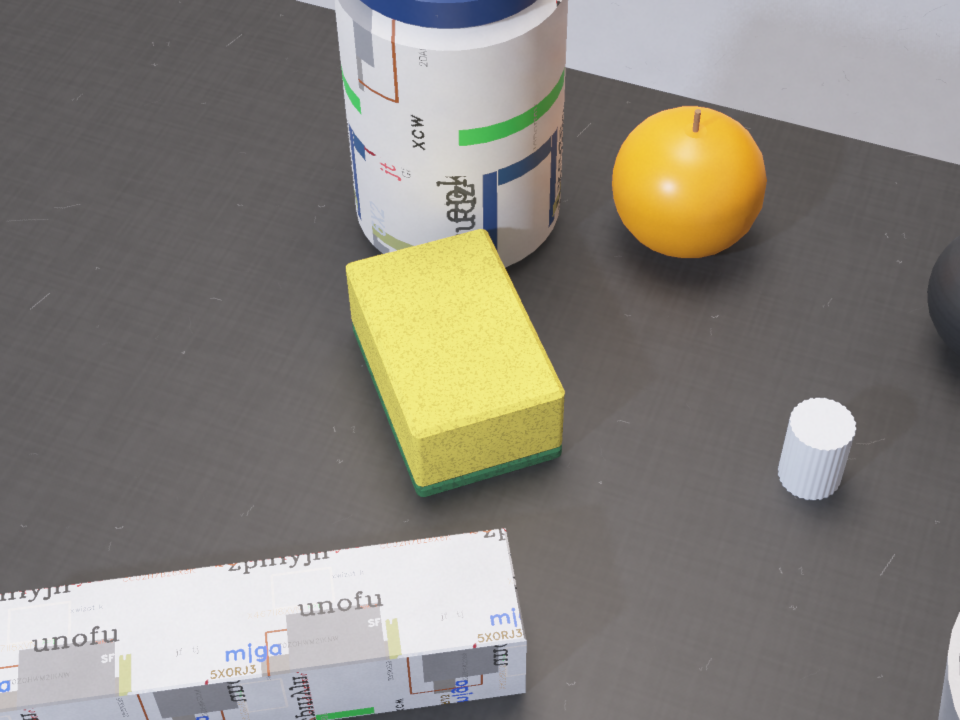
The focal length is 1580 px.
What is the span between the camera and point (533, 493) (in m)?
0.585

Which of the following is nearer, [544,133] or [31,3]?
[544,133]

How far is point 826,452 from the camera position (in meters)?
0.558

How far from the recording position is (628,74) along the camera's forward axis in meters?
1.754

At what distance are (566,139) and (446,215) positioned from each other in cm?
10.9

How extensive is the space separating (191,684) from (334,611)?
0.166 ft

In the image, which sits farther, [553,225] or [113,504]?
[553,225]

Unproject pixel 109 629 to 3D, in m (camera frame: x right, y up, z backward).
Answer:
(-0.119, -0.087, -0.509)

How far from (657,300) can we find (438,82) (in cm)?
13.9

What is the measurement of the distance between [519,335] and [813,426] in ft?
0.363

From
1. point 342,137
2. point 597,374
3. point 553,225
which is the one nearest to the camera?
point 597,374

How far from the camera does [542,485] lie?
0.587 metres

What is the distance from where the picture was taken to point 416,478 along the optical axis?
1.888 ft

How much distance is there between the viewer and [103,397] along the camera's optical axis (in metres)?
0.615

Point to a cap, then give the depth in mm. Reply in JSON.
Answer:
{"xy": [816, 448], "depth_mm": 558}

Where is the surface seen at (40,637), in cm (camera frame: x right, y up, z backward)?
(-14.1, -8.9, -50.7)

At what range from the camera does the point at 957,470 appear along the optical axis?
23.19 inches

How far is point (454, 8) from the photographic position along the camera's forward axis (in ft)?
1.780
